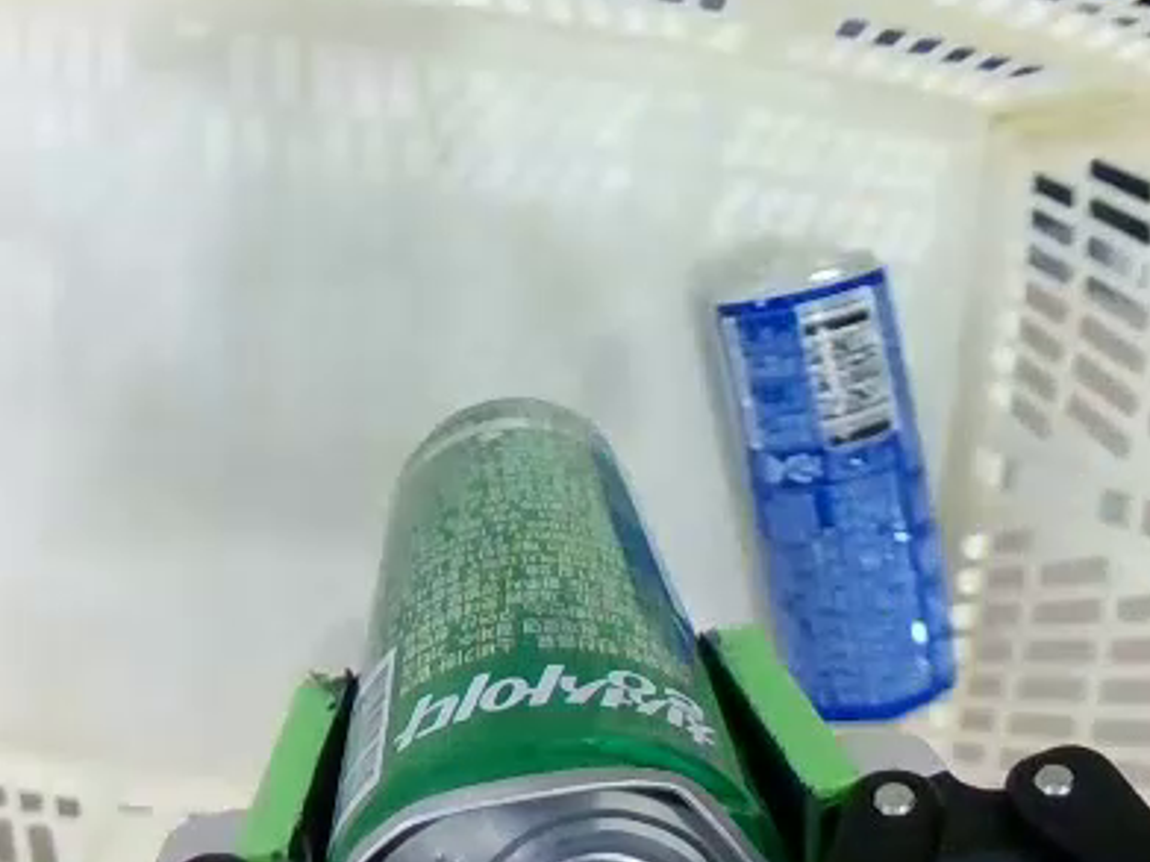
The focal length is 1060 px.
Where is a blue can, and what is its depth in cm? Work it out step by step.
Location: (816, 380)
Edge pixels: (753, 507), (926, 473)
Apparent span = √((926 − 753)² + (507 − 473)²) = 176 px
Physical span ≈ 5.0 cm
Depth = focal length × physical span / apparent span = 1060 × 5.0 / 176 = 30.1 cm
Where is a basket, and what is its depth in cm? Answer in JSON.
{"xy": [142, 69], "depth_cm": 27.9}
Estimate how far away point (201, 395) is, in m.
0.294
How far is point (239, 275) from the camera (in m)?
0.292
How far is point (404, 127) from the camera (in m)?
0.294
